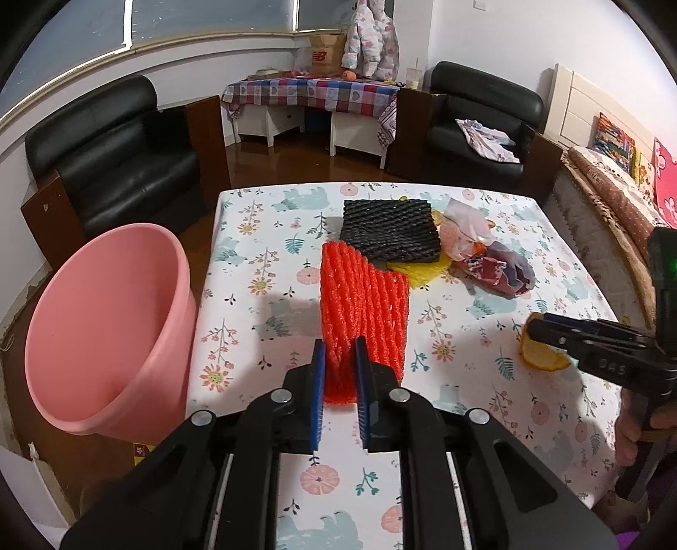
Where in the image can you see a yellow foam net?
(419, 273)

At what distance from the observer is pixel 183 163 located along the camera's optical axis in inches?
32.69

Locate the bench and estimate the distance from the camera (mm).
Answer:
(262, 262), 243 mm

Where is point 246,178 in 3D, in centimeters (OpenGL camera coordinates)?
(-54.8, 59.4, -139.3)

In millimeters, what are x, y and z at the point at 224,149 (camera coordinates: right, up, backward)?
(-525, 589, -997)

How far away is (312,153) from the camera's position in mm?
1647

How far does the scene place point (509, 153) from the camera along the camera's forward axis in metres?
1.01

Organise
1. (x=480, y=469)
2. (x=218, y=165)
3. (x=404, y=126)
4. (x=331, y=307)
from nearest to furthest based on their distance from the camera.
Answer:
1. (x=480, y=469)
2. (x=331, y=307)
3. (x=218, y=165)
4. (x=404, y=126)

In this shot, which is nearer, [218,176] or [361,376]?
[361,376]

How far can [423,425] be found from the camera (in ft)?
0.21

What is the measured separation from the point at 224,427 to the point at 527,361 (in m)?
0.23

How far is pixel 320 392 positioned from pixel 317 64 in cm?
203.3

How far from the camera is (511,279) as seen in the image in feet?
0.73

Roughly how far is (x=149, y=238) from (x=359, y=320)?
236 millimetres

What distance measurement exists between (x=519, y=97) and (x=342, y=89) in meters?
1.18

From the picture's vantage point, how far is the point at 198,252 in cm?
94.3

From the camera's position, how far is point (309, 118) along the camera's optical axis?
1.91 metres

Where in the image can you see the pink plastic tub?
[106,313]

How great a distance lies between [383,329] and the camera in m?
0.15

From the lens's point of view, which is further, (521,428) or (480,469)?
(521,428)
